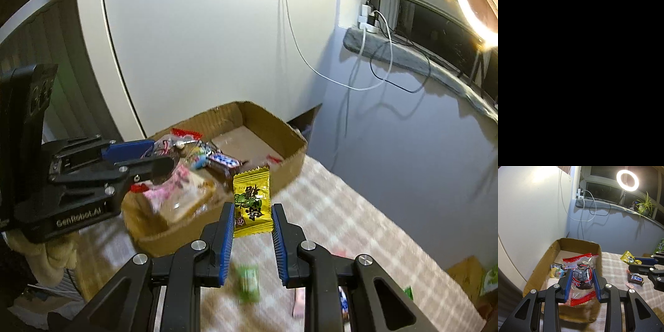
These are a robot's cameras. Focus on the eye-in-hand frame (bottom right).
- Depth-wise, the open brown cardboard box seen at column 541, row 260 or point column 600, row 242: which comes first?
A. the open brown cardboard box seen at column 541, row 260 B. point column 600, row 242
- A. the open brown cardboard box seen at column 541, row 260
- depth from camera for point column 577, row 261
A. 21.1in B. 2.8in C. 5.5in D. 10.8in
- C. 5.5in
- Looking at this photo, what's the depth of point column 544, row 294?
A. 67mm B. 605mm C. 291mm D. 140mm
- A. 67mm
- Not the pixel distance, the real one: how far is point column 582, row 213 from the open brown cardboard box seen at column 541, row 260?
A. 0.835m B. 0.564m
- B. 0.564m
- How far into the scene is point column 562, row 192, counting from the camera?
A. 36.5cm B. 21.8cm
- A. 36.5cm
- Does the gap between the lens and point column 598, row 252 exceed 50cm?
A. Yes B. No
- B. No
